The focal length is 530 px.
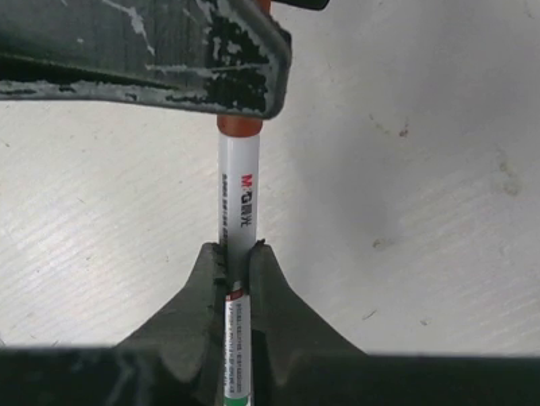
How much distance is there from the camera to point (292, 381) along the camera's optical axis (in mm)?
41

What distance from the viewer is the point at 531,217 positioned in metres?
0.187

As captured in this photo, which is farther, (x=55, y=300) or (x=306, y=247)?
(x=55, y=300)

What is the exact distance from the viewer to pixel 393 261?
0.661 ft

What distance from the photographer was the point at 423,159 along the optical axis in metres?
0.189

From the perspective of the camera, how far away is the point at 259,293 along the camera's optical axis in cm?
10.5

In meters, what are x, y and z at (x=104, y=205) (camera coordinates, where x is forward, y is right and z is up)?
(0.220, -0.071, -0.001)

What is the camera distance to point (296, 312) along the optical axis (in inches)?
3.77

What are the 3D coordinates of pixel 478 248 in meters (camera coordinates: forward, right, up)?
(0.194, 0.076, -0.017)

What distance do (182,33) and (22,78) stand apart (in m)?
0.027

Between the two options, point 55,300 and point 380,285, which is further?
point 55,300

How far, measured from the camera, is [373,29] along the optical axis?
180 mm

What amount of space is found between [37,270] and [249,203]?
0.493 feet

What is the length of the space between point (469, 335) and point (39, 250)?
18.5 centimetres

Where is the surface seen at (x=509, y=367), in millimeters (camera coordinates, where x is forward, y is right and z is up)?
(35, 16, -11)

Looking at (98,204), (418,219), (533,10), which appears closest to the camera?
(533,10)

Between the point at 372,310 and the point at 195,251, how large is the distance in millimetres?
75

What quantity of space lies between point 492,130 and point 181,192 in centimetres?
11.8

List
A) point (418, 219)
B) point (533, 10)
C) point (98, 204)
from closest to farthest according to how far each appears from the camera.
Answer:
point (533, 10) → point (418, 219) → point (98, 204)

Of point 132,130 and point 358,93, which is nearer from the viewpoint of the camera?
point 358,93

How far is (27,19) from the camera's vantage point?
7.7cm

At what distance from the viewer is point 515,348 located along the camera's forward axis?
201mm

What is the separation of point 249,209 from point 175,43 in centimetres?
6.2
